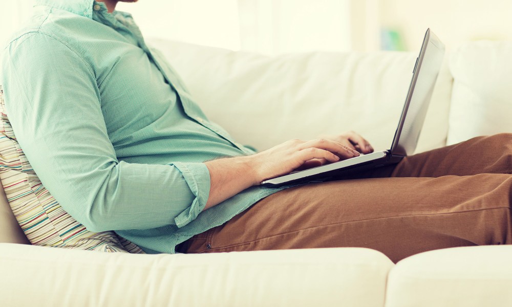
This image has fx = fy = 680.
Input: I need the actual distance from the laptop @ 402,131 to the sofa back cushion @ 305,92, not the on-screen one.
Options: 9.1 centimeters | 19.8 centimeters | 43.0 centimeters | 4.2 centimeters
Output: 43.0 centimeters
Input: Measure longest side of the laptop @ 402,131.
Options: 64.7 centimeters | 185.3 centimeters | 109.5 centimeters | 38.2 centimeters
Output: 38.2 centimeters
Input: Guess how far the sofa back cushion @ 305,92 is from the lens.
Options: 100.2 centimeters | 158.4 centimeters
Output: 158.4 centimeters
